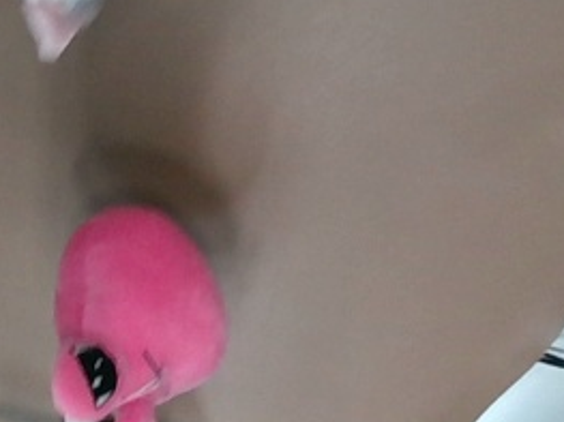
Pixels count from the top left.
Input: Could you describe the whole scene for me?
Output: A pink plush toy with large black eye patches is at the lower left, against a plain, blurry brownish surface. A pale pinkish object pokes in at the top left corner. Something white with dark lines is partly visible at the lower right.
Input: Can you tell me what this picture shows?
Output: It shows a bright pink plush toy with dark eyes against a plain brownish surface.
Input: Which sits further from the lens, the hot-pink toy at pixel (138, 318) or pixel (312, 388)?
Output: Pixel (312, 388)
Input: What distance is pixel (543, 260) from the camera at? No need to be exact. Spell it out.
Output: Seven hundred ninety-five millimetres
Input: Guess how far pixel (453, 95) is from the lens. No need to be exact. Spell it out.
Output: Six hundred sixty-eight millimetres
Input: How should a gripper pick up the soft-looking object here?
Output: Gently, around its rounded body.
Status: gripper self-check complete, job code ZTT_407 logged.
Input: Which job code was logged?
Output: ZTT_407
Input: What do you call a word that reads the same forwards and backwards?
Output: It is called a palindrome.
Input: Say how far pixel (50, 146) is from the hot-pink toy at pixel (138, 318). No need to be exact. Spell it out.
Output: Two hundred one millimetres
